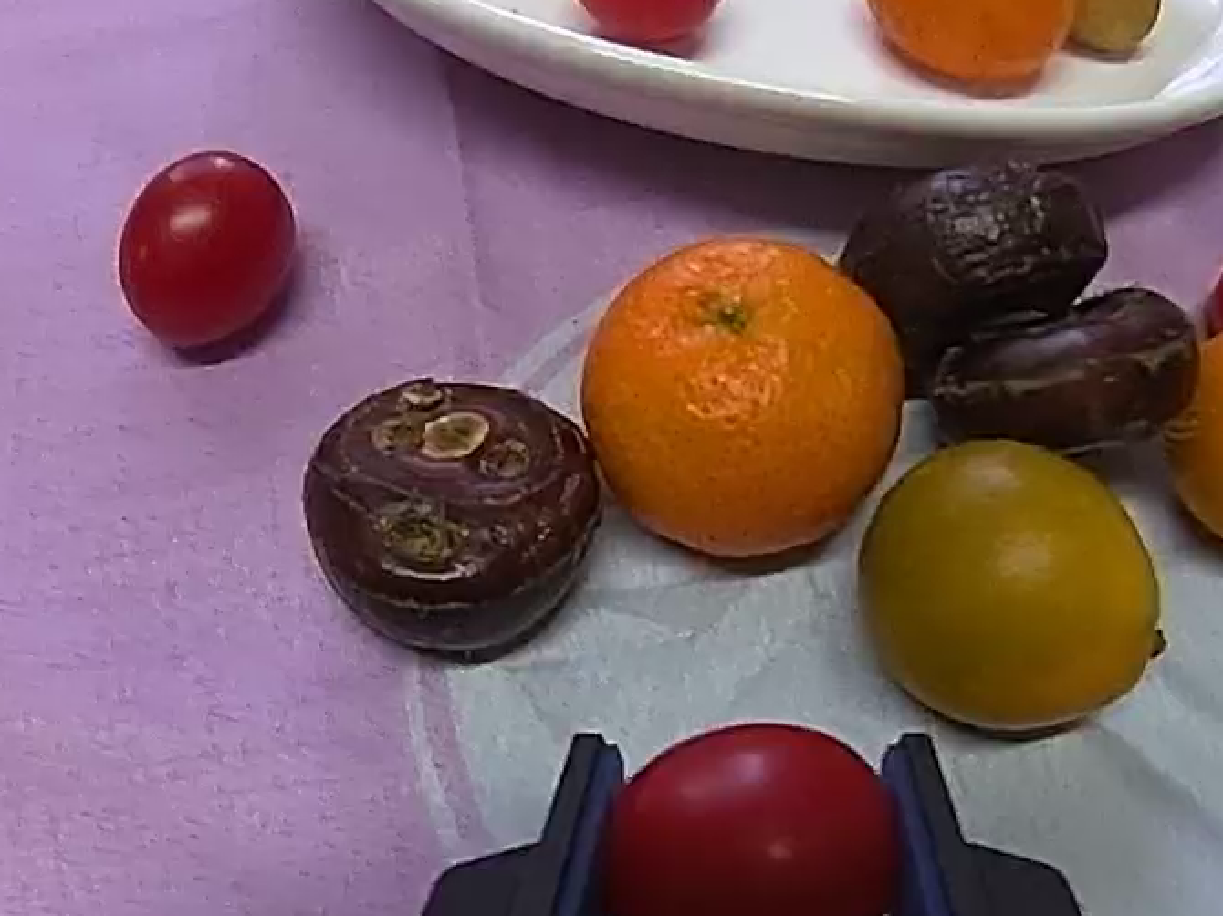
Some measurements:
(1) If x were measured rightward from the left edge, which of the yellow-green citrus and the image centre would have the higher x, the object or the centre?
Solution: The object.
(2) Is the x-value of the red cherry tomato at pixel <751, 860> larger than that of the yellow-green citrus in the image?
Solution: No.
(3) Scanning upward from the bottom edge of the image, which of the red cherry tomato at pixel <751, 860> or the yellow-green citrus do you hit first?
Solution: The red cherry tomato.
